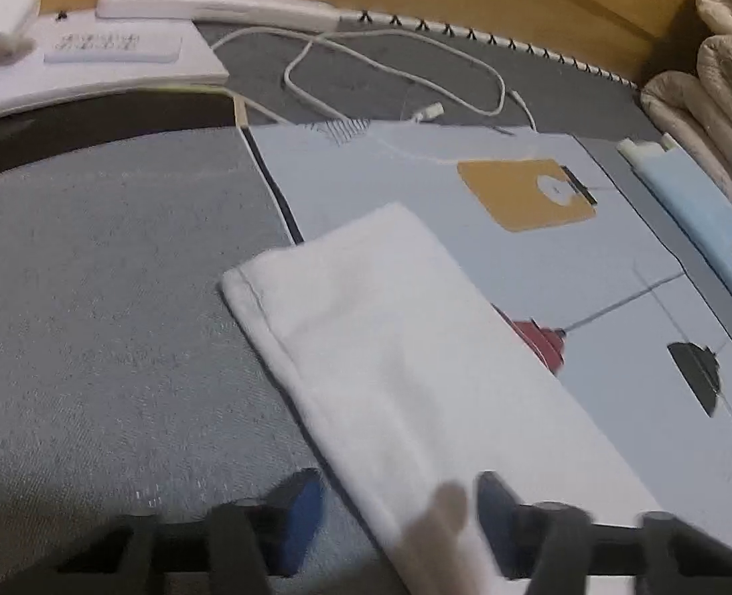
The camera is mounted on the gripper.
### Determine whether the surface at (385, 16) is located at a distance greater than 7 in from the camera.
Yes

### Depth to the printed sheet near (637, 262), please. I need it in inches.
The depth is 13.5 in.

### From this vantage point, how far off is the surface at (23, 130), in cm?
Maybe 22.1 cm.

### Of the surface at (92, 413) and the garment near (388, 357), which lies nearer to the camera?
The surface at (92, 413), by the look of it.

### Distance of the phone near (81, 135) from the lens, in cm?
The camera is 23.2 cm from the phone near (81, 135).

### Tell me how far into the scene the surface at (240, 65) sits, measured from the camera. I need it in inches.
Somewhere near 12.6 in.

